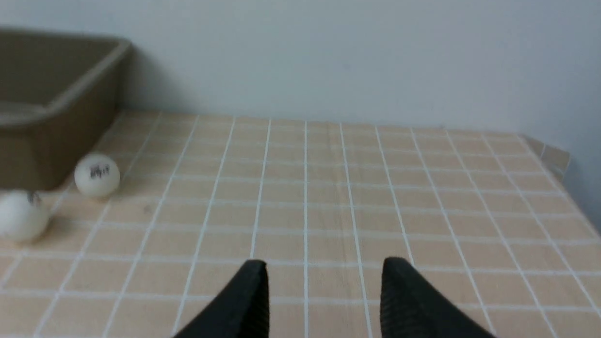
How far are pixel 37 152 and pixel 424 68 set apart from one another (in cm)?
43.9

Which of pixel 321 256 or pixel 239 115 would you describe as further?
pixel 239 115

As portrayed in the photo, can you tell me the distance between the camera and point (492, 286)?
369 mm

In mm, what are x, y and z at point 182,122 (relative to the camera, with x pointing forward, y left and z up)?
(581, 154, 61)

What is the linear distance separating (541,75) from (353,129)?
24.9 cm

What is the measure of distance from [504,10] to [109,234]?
0.49 m

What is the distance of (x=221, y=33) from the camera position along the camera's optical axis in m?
0.54

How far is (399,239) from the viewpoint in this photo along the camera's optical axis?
1.353 ft

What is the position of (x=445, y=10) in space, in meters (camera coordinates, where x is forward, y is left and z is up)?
(0.521, -0.171, 0.187)

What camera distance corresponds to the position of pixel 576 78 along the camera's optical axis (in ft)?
1.84

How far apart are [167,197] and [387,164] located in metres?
0.25

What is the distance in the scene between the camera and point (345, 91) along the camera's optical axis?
1.909 ft

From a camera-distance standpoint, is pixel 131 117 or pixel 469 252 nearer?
pixel 469 252

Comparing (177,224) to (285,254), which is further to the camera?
(177,224)

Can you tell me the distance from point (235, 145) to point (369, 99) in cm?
18.9

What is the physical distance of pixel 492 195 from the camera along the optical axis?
48.1 cm

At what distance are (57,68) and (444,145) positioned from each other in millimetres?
494

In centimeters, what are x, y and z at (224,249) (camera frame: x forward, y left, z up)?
(39.0, 6.7, -7.2)

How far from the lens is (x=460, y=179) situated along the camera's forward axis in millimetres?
505

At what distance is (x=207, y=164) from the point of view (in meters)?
0.50

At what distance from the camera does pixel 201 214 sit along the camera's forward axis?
0.43 meters

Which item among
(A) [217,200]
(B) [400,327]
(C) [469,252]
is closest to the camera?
(B) [400,327]

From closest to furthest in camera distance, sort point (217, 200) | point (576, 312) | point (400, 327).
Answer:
point (400, 327), point (576, 312), point (217, 200)
